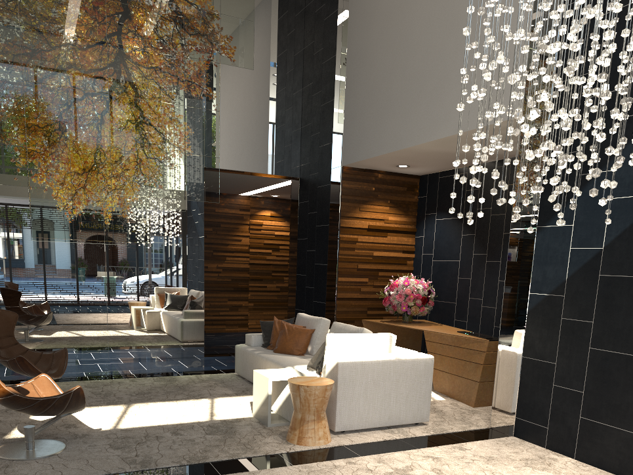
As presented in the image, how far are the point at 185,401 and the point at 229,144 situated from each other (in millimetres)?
4359

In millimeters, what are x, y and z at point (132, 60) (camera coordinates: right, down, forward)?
(-2193, -2039, 7427)

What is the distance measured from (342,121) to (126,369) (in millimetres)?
4427

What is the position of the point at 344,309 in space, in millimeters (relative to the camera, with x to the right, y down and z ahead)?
(396, 1020, 8122)

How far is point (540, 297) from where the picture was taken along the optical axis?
4844 millimetres

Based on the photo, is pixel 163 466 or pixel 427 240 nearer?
pixel 163 466

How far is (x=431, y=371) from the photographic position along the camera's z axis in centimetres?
517

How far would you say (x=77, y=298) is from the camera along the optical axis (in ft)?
25.7

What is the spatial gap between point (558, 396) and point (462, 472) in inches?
46.8

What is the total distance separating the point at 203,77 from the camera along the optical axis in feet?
25.6

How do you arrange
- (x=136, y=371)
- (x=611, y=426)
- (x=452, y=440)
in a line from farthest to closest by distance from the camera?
1. (x=136, y=371)
2. (x=452, y=440)
3. (x=611, y=426)

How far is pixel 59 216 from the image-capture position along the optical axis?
6951 millimetres

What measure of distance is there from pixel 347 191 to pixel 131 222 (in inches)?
115

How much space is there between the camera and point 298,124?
30.8 feet

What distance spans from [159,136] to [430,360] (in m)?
4.48

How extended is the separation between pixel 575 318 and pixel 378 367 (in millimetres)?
1646

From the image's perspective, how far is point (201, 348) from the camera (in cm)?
856

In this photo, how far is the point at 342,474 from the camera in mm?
3786

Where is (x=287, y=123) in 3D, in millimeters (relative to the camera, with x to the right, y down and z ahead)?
(-443, -1674, 9317)

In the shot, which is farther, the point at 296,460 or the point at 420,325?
the point at 420,325

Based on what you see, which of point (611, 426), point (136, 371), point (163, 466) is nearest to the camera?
point (163, 466)

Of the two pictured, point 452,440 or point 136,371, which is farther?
point 136,371

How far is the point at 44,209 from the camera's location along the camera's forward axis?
688 centimetres
